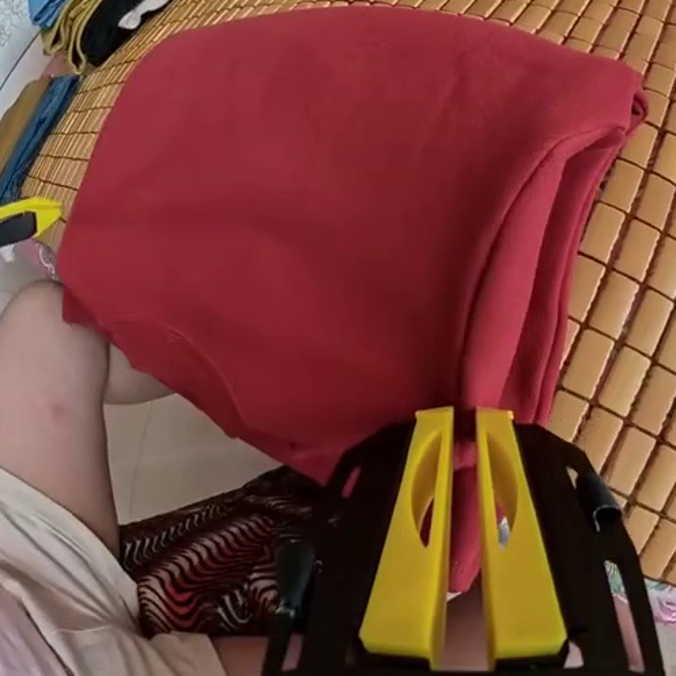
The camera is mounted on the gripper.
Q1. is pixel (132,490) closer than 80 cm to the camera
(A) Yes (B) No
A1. B

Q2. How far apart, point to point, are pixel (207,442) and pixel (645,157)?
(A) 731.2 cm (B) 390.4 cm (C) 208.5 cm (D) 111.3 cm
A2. D

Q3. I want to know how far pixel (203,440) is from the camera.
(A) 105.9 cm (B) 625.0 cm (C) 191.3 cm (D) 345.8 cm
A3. A

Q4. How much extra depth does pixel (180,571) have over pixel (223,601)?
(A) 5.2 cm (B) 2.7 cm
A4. A

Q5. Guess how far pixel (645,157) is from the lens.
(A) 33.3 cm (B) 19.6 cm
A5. B

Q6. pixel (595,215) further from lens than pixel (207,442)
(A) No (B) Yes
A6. A

